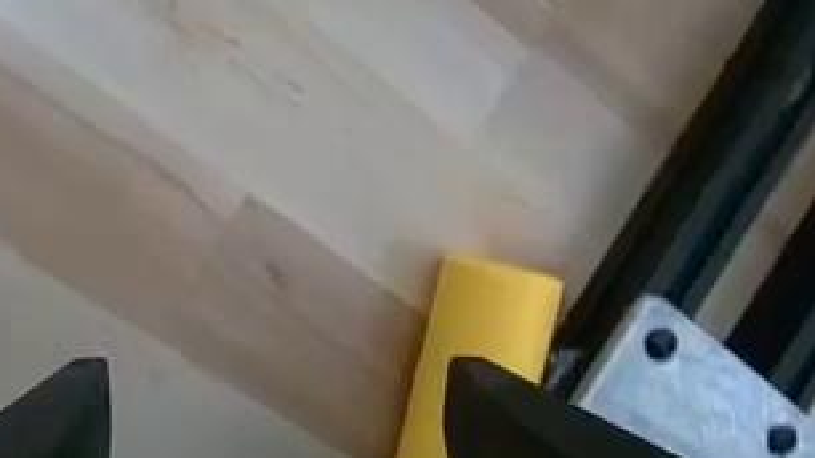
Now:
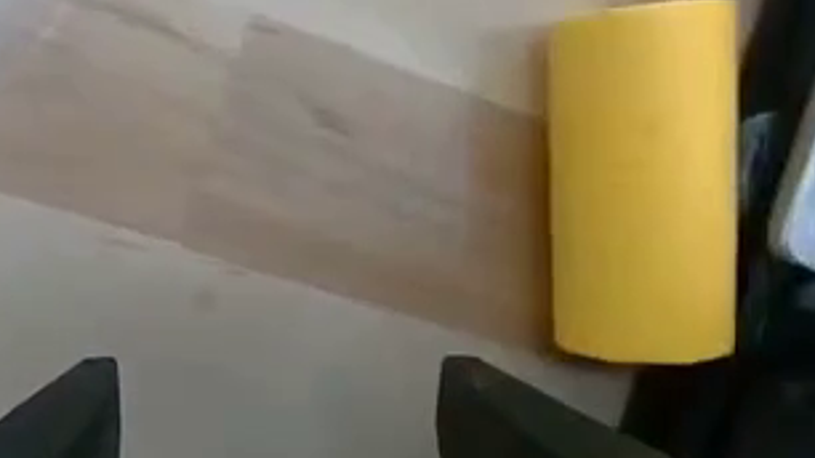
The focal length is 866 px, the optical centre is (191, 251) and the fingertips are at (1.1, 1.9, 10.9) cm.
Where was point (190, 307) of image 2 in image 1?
[146, 381]
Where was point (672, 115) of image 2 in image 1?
[504, 342]
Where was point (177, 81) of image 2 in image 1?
[186, 227]
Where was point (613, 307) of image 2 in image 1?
out of view
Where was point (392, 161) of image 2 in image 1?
[317, 317]
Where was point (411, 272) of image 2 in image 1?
[311, 400]
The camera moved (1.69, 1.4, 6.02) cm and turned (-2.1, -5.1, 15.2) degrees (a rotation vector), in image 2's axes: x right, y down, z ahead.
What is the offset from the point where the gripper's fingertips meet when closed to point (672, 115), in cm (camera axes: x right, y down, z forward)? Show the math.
Same point in image 1: (504, 342)
Lens distortion: small
Corrected for the turn = (504, 342) rotated by (2.1, 5.1, -15.2) degrees = (602, 215)
Parallax in y = 215 − 115 = 100 px
Pixels from centre = 215 − 251 = -36 px
Depth = (focal length × move down − pixels from centre × move ahead) / parallax = (866 × 1.4 − (-36) × 6.02) / 100 = (1212.4 − (-216.72)) / 100 = 1429.12 / 100 = 14.3 cm
Right of the camera = (x − centre x) × depth / focal length = (672 − 191) × 14.3 / 866 = 7.9 cm
Down from the camera = (y − centre y) × depth / focal length = (115 − 251) × 14.3 / 866 = -2.2 cm
From the fingertips = (right, down, depth) − fingertips = (7.9, -2.2, 14.3) − (1.1, 1.9, 10.9) = (6.8, -4.1, 3.4) cm
Would the fingertips close on that exact spot? no
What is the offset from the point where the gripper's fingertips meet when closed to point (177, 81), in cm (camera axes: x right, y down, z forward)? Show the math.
Same point in image 1: (186, 227)
Lens distortion: small
Corrected for the turn = (186, 227) rotated by (2.1, 5.1, -15.2) degrees = (252, 187)
Parallax in y = 187 − 81 = 106 px
Pixels from centre = 187 − 251 = -64 px
Depth = (focal length × move down − pixels from centre × move ahead) / parallax = (866 × 1.4 − (-64) × 6.02) / 106 = (1212.4 − (-385.28)) / 106 = 1597.68 / 106 = 15.1 cm
Right of the camera = (x − centre x) × depth / focal length = (177 − 191) × 15.1 / 866 = -0.2 cm
Down from the camera = (y − centre y) × depth / focal length = (81 − 251) × 15.1 / 866 = -3.0 cm
From the fingertips = (right, down, depth) − fingertips = (-0.2, -3.0, 15.1) − (1.1, 1.9, 10.9) = (-1.3, -4.9, 4.2) cm
Would the fingertips close on that exact spot? no
